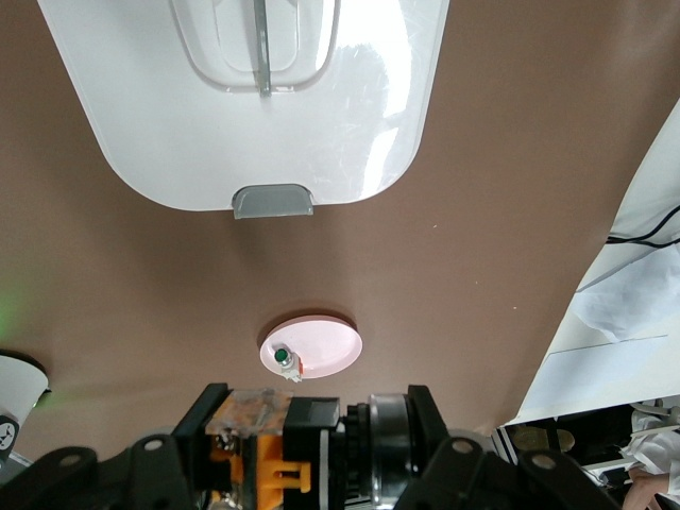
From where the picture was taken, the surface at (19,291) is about 0.57 m away.
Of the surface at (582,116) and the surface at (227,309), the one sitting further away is the surface at (227,309).
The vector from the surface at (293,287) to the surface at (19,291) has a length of 0.38 m.
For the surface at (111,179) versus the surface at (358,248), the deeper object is the surface at (358,248).
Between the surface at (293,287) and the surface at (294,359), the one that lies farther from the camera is the surface at (294,359).
